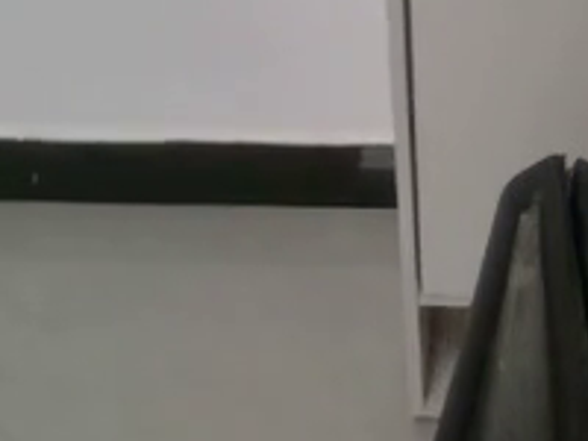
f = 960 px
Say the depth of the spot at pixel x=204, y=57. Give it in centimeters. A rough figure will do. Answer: 76 cm
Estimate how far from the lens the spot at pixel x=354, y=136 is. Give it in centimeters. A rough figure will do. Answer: 78 cm
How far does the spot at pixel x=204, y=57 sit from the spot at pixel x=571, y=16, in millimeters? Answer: 382 mm
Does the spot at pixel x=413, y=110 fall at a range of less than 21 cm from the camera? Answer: Nope
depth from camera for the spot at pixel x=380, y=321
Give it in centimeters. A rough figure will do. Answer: 72 cm
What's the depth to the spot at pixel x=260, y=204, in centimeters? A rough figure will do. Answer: 82 cm
